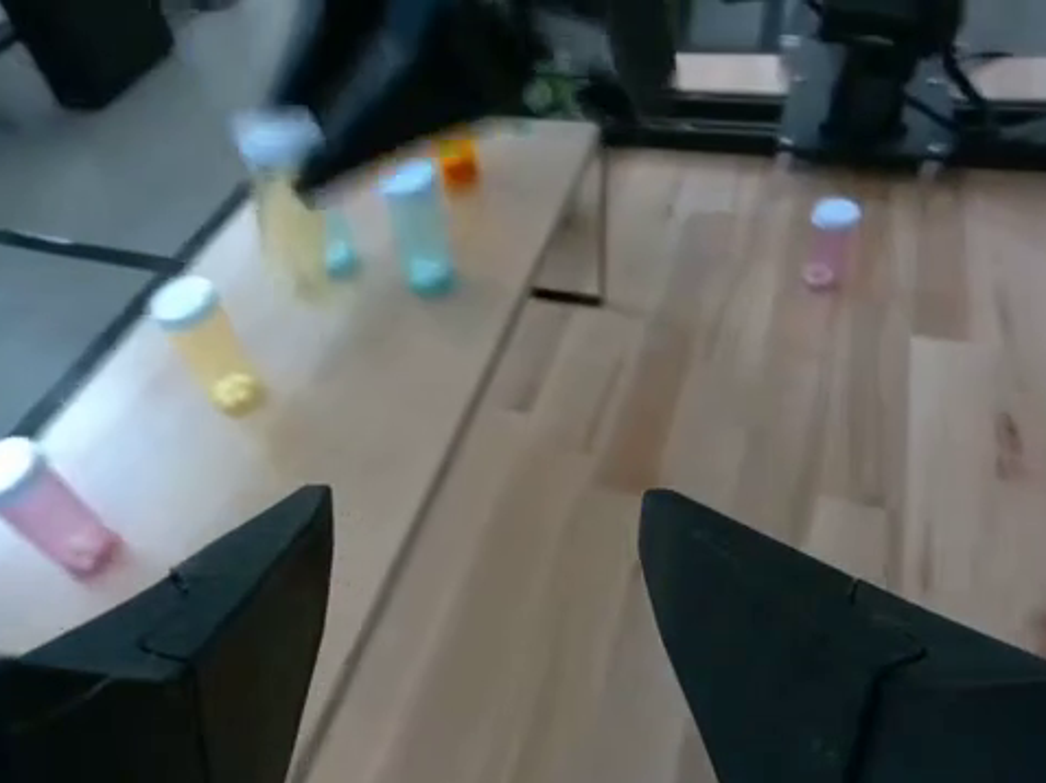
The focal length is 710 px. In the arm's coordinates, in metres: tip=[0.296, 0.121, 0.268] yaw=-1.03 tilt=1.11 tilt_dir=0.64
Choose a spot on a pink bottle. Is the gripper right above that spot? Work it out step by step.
Pink bottle: at (9, 482)
Spot straight below the gripper: below the picture
Error right in the picture ≈ -0.174 m
Error up in the picture ≈ 0.083 m
Picture right, in the arm's axes = (cos(yaw), sin(yaw)) = (cos(-1.03), sin(-1.03)) = (0.515, -0.857)
Picture up, in the arm's axes = (-sin(yaw), cos(yaw)) = (0.857, 0.515)
Move = error right * picture right + error up * picture up = -0.174 * (0.515, -0.857) + 0.083 * (0.857, 0.515) = (-0.018, 0.192) m
Goal = tip + move = (0.296, 0.121) + (-0.018, 0.192) = (0.278, 0.313) m
Length of the move = sqrt((-0.018)^2 + 0.192^2) = 0.193 m
Lined up (within 0.02 m)? 0.193 >= 0.02, so no
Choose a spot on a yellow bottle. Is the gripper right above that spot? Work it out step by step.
Yellow bottle: at (184, 309)
Spot straight below the gripper: below the picture
Error right in the picture ≈ -0.130 m
Error up in the picture ≈ 0.164 m
Picture right, in the arm's axes = (cos(yaw), sin(yaw)) = (cos(-1.03), sin(-1.03)) = (0.515, -0.857)
Picture up, in the arm's axes = (-sin(yaw), cos(yaw)) = (0.857, 0.515)
Move = error right * picture right + error up * picture up = -0.130 * (0.515, -0.857) + 0.164 * (0.857, 0.515) = (0.074, 0.196) m
Goal = tip + move = (0.296, 0.121) + (0.074, 0.196) = (0.370, 0.317) m
Length of the move = sqrt(0.074^2 + 0.196^2) = 0.210 m
Lined up (within 0.02 m)? 0.210 >= 0.02, so no
